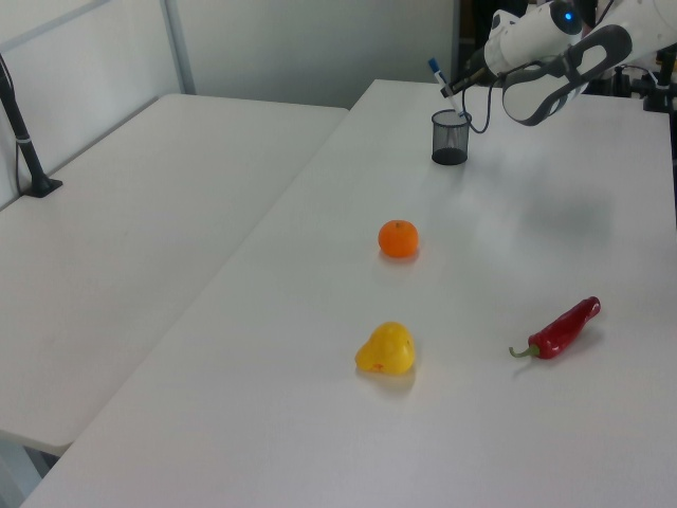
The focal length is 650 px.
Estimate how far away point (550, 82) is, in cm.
108.7
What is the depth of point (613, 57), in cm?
100.3
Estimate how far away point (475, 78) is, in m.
1.314
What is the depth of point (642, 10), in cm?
96.4
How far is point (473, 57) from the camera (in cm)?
130.6
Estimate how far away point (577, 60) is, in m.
1.040
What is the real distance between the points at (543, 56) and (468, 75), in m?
0.180
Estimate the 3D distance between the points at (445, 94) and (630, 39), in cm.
48.8
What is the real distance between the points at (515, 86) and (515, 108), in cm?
3.9
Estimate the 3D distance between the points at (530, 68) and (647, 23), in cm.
22.3
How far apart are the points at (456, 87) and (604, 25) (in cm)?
37.6
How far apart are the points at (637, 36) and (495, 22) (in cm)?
34.5
